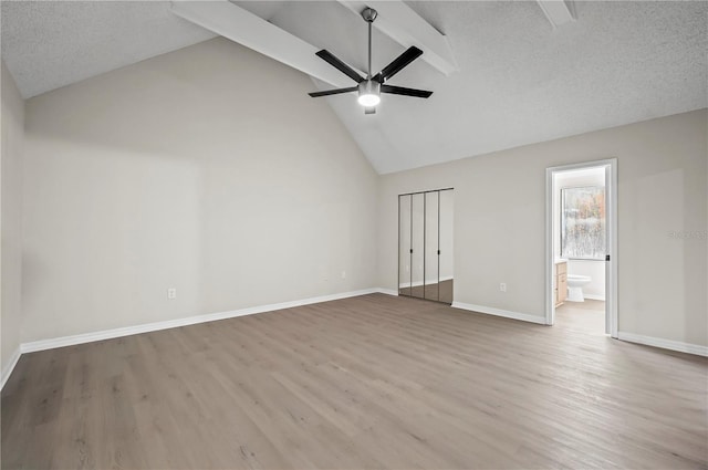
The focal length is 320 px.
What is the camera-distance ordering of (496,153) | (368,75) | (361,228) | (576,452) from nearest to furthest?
(576,452) < (368,75) < (496,153) < (361,228)

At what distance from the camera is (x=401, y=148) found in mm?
5883

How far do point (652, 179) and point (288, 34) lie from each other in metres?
4.64

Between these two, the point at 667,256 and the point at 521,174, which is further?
the point at 521,174

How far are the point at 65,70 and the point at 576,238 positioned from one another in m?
8.02

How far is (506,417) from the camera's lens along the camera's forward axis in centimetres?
212

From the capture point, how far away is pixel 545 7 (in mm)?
2762

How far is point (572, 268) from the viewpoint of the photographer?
6.33 meters

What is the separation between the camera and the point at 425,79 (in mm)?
4352

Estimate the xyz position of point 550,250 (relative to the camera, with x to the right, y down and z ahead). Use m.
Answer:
(2.65, 0.21, 4.31)

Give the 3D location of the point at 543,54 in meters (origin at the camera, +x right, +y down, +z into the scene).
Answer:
(2.00, -1.90, 3.36)

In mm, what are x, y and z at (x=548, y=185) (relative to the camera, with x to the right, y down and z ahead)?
(2645, -678, 4352)

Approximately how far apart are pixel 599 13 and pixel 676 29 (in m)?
0.63

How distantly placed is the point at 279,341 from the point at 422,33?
3723mm

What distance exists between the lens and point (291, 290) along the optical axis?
539 centimetres

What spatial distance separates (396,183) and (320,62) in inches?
111

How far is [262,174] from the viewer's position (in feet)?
16.6

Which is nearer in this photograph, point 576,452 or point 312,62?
point 576,452

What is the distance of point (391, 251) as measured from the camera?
6625mm

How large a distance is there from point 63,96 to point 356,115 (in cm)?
401

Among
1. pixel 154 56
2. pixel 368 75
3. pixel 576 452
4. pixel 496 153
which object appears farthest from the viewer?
pixel 496 153

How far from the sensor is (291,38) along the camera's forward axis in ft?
13.6

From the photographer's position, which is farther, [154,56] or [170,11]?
[154,56]
